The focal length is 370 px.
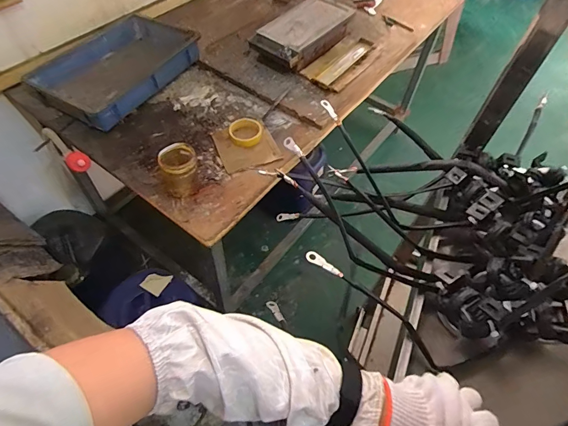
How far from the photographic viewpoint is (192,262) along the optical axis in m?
1.75

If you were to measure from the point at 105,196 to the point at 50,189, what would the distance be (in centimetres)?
32.1

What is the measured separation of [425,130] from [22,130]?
8.136 feet

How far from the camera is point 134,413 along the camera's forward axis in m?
0.28

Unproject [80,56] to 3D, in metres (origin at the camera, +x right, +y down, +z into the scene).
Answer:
(-0.648, -0.501, 1.171)

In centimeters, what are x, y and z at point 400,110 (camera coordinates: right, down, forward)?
(70.2, -62.2, 221.9)

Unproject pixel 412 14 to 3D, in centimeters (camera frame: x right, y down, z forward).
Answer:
(53.3, -82.7, 152.8)

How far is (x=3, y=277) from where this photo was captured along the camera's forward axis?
29.16 inches

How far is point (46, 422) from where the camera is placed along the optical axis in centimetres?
22.4

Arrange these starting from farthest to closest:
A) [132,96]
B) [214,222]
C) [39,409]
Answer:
1. [132,96]
2. [214,222]
3. [39,409]

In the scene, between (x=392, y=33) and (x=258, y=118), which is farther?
(x=392, y=33)

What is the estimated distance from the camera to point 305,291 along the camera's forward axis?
171.1 cm

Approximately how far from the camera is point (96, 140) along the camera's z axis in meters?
1.01

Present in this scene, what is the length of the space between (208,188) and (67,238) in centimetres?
75.4

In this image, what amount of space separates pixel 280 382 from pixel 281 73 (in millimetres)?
1064

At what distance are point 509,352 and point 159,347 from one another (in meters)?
0.50

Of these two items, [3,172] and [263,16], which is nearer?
[3,172]

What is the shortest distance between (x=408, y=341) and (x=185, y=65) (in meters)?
1.04

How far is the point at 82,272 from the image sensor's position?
4.306ft

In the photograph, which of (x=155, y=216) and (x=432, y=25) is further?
(x=155, y=216)

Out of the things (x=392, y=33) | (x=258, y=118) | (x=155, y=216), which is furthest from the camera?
(x=155, y=216)

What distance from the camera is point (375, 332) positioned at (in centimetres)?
95.1

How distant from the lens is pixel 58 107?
1044 millimetres
